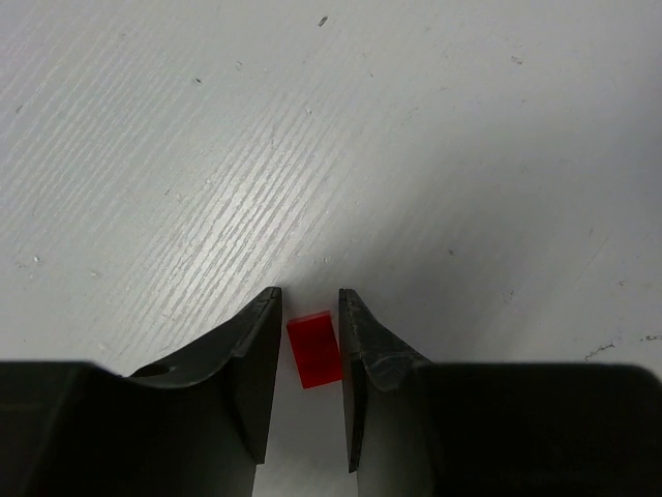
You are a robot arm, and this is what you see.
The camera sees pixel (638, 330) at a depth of 0.15 metres.
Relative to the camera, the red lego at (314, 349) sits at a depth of 0.15 metres.
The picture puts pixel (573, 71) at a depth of 0.15 metres.
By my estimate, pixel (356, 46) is 0.15 metres from the camera.
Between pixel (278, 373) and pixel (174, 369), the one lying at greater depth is pixel (278, 373).
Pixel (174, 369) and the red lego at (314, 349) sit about 0.08 metres from each other.
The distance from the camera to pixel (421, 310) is 0.15 metres.
